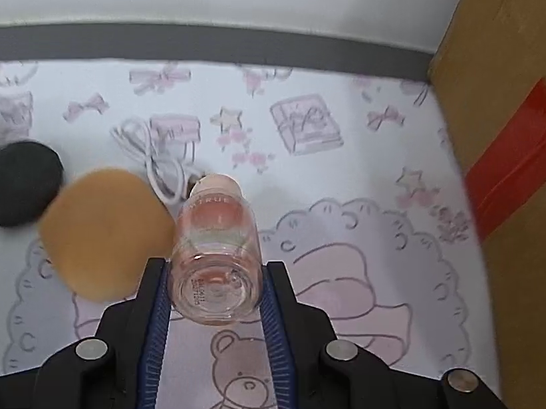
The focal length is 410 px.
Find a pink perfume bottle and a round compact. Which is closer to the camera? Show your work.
Pink perfume bottle: pixel (215, 268), depth ~ 11.3 cm
Round compact: pixel (18, 177), depth ~ 21.0 cm
Depths: 11.3 < 21.0
Closer: pink perfume bottle
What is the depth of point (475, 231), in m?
0.203
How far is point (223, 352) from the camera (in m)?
0.172
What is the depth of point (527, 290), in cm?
14.8
